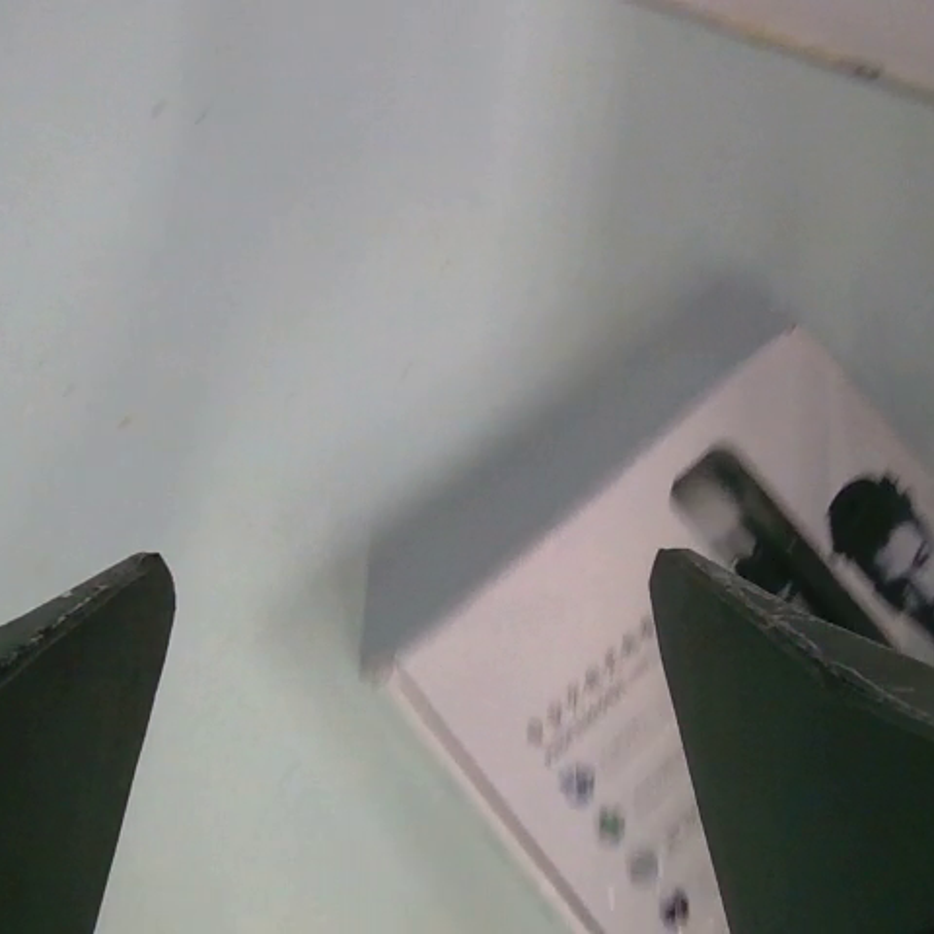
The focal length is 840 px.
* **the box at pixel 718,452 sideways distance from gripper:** right 14 cm
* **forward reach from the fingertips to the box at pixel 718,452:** 17 cm
